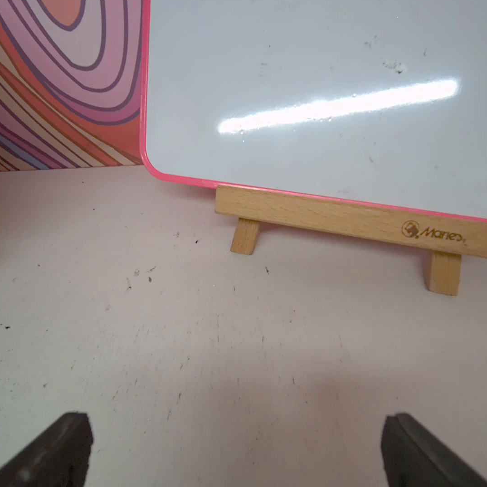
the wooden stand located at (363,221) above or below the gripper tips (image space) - Above
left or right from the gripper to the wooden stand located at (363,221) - Right
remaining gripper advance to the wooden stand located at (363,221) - 13.7 cm
